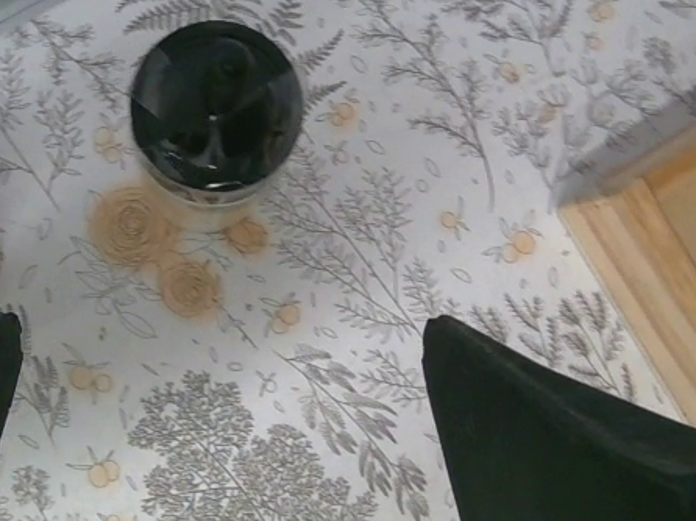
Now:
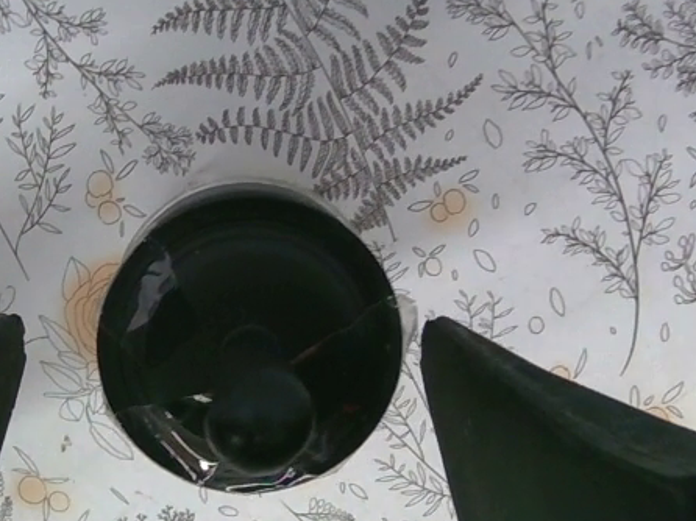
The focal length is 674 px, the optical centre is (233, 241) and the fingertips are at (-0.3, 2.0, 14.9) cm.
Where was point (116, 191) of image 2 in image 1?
[114, 139]
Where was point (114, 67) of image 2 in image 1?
[102, 59]
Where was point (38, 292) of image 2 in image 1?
[68, 219]
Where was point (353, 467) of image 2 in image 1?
[320, 312]
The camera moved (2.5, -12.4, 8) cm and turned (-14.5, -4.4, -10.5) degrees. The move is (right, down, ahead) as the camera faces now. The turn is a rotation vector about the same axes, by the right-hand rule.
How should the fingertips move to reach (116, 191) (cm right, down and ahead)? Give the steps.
Same point in image 1: (114, 139)
Lens distortion: small
Corrected for the turn = (114, 139) rotated by (14.5, 4.4, 10.5) degrees = (198, -61)
Parallax in y = -61 - 191 = -252 px
Pixels from centre = -61 - 241 = -302 px
Depth = (focal length * move down - pixels from centre * move ahead) / parallax = (674 * (-12.4) - (-302) * 8) / (-252) = (-8357.6 - (-2416)) / (-252) = -5941.6 / (-252) = 23.6 cm
Right of the camera = (x - centre x) * depth / focal length = (116 - 233) * 23.6 / 674 = -4.1 cm
Down from the camera = (y - centre y) * depth / focal length = (191 - 241) * 23.6 / 674 = -1.8 cm
From the fingertips = (right, down, depth) - fingertips = (-4.1, -1.8, 23.6) - (-0.3, 2.0, 14.9) = (-3.8, -3.8, 8.7) cm
Would closing now pinch that exact spot? no
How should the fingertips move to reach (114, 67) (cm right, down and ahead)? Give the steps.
Same point in image 1: (102, 59)
Lens distortion: small
Corrected for the turn = (102, 59) rotated by (14.5, 4.4, 10.5) degrees = (199, -157)
Parallax in y = -157 - 67 = -224 px
Pixels from centre = -157 - 241 = -398 px
Depth = (focal length * move down - pixels from centre * move ahead) / parallax = (674 * (-12.4) - (-398) * 8) / (-224) = (-8357.6 - (-3184)) / (-224) = -5173.6 / (-224) = 23.1 cm
Right of the camera = (x - centre x) * depth / focal length = (114 - 233) * 23.1 / 674 = -4.1 cm
Down from the camera = (y - centre y) * depth / focal length = (67 - 241) * 23.1 / 674 = -6.0 cm
From the fingertips = (right, down, depth) - fingertips = (-4.1, -6.0, 23.1) - (-0.3, 2.0, 14.9) = (-3.8, -8.0, 8.2) cm
Would closing now pinch that exact spot? no
